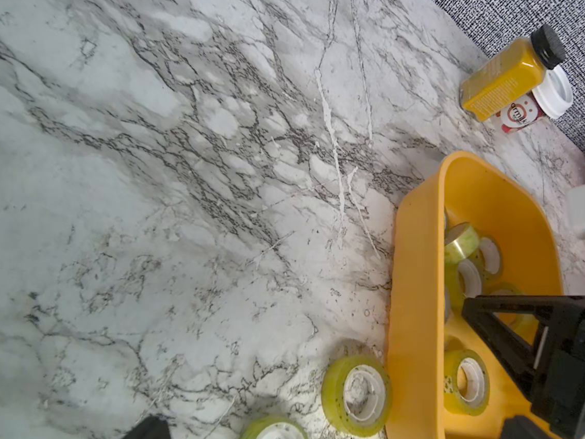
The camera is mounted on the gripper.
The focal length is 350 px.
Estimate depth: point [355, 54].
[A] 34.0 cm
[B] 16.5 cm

[A]

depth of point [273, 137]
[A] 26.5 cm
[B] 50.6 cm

[A]

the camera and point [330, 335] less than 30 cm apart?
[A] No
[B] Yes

[B]

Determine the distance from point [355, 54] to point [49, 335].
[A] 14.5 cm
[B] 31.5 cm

[B]

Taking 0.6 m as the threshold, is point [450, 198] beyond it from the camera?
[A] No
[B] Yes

[A]

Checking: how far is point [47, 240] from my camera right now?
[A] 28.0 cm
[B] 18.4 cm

[B]

